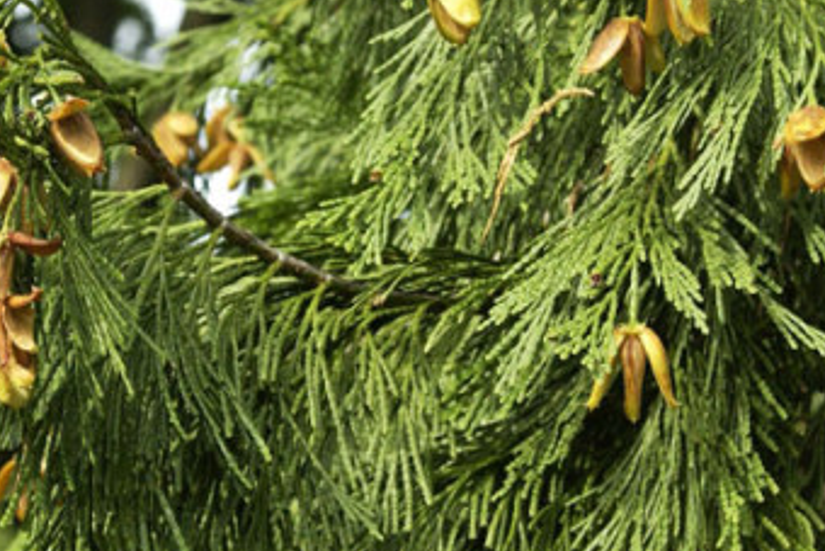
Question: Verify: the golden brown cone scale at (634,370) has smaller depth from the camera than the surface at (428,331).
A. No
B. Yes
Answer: B. Yes

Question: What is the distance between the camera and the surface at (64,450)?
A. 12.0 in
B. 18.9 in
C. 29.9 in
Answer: B. 18.9 in

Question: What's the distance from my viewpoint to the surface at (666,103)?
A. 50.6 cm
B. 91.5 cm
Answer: A. 50.6 cm

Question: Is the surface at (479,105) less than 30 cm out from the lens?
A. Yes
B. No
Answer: B. No

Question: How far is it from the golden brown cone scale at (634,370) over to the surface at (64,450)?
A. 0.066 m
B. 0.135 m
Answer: B. 0.135 m

